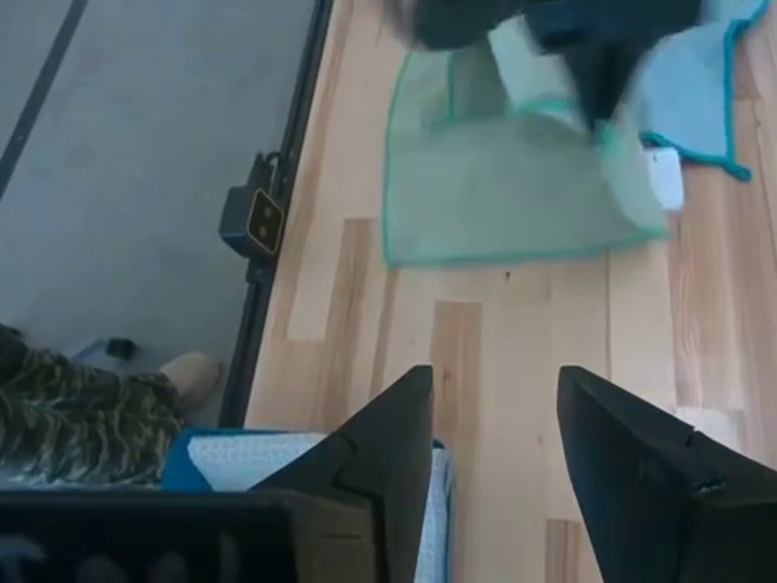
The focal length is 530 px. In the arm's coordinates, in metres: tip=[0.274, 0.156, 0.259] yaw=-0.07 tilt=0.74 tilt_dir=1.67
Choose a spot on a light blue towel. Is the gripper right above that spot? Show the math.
Light blue towel: pixel (682, 97)
Where the gripper would land: (520, 465)
Error right in the picture ≈ 0.152 m
Error up in the picture ≈ 0.298 m
Picture right, in the arm's axes = (cos(yaw), sin(yaw)) = (cos(-0.07), sin(-0.07)) = (0.998, -0.070)
Picture up, in the arm's axes = (-sin(yaw), cos(yaw)) = (0.070, 0.998)
Move = error right × picture right + error up × picture up = 0.152 × (0.998, -0.070) + 0.298 × (0.070, 0.998) = (0.173, 0.287) m
Goal = tip + move = (0.274, 0.156) + (0.173, 0.287) = (0.447, 0.443) m
Distance to move = √(0.173² + 0.287²) = 0.335 m
Lined up (within 0.02 m)? 0.335 ≥ 0.02, so no
